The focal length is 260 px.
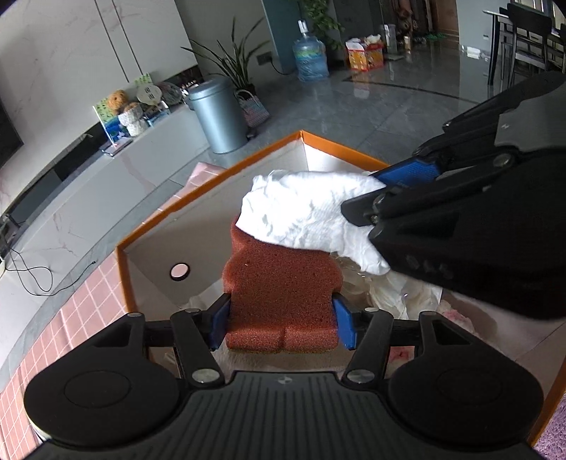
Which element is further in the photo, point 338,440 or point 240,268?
point 240,268

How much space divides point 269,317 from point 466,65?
11.225 ft

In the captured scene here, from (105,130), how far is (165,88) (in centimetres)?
43.8

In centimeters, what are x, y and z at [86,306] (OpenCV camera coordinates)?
(-29.3, 10.3, 30.0)

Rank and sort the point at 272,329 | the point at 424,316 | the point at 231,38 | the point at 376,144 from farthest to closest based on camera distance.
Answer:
the point at 231,38 → the point at 376,144 → the point at 272,329 → the point at 424,316

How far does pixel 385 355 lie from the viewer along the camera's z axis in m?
0.068

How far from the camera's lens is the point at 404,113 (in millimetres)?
1302

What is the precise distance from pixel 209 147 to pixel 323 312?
1539 mm

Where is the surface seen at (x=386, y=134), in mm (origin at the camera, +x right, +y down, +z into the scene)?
(501, -506, 1173)

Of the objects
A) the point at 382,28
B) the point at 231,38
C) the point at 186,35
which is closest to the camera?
the point at 186,35

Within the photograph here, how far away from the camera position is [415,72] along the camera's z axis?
6.023ft

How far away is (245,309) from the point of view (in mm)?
129

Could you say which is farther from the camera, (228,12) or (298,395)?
(228,12)

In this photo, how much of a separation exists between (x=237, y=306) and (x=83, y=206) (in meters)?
1.332

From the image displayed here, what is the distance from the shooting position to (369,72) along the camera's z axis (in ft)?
6.395

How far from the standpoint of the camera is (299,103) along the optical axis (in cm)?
164.3

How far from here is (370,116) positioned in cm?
132.7

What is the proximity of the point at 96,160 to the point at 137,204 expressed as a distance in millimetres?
377

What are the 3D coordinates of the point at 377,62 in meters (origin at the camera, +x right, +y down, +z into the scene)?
(0.895, -1.685, 2.033)

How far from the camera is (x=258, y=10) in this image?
4.942ft

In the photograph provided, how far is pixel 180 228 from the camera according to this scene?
0.226 metres

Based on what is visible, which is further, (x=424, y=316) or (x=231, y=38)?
(x=231, y=38)

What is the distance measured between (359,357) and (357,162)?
0.176 m
